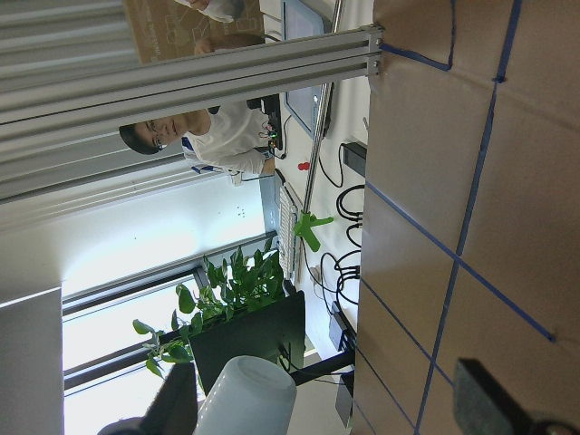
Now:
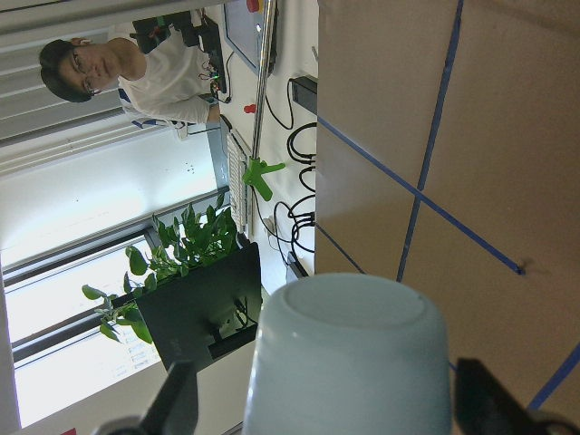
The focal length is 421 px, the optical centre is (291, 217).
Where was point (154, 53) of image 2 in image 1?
[218, 113]
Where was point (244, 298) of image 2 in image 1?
[288, 344]
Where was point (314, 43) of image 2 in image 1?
[365, 115]
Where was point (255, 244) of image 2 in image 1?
[301, 293]
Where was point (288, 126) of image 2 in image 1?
[338, 184]
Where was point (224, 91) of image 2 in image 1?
[280, 149]
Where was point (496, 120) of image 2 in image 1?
[525, 200]
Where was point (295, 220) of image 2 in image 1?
[341, 272]
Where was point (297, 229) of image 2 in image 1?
[342, 281]
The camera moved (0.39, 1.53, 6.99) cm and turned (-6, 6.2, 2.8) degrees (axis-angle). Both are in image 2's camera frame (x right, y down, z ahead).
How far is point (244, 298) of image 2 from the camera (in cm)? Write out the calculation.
Match in image 1: (288, 344)
Lens distortion: small
Without the rotation = (288, 344) rotated by (6, -6.2, -2.8) degrees = (248, 299)
Parallax in x = 248 - 244 = 4 px, too small to triangulate
Depth by eye ≈ 116.6 cm
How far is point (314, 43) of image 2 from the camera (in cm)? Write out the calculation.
Match in image 1: (365, 115)
Lens distortion: small
Without the rotation = (365, 115) rotated by (6, -6.2, -2.8) degrees = (314, 66)
Parallax in y = 66 - 43 = 23 px
Pixels from centre = 66 - 217 = -151 px
Depth = (focal length × move down - pixels from centre × move ahead) / parallax = (421 × 1.53 - (-151) × 6.99) / 23 = (644.13 - (-1055.49)) / 23 = 1699.62 / 23 = 73.9 cm
